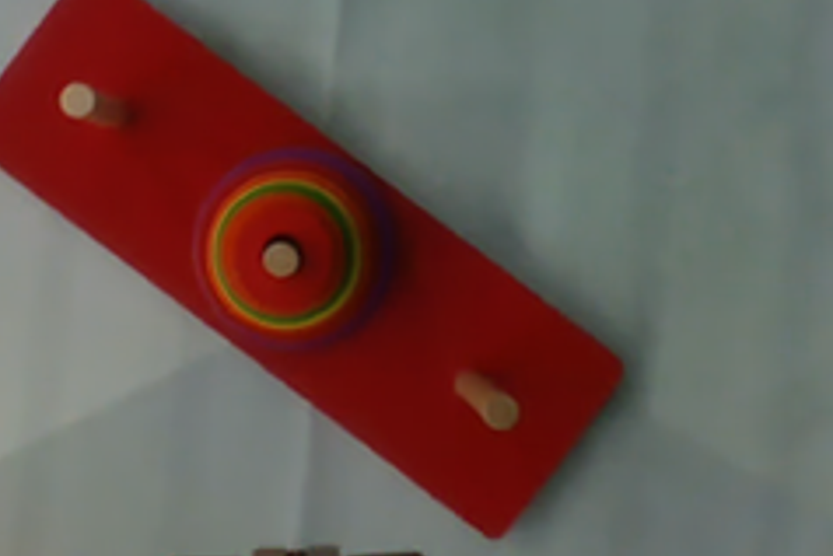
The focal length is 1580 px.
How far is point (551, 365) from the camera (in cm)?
41.6
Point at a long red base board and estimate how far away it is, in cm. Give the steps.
Location: (460, 319)
Opposite edges: (26, 48), (564, 456)
Apparent span = √((564 − 26)² + (456 − 48)²) = 675 px
True span ≈ 17.8 cm
Depth = focal length × true span / apparent span = 1580 × 17.8 / 675 = 41.7 cm
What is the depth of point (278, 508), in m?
0.423
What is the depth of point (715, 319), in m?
0.424
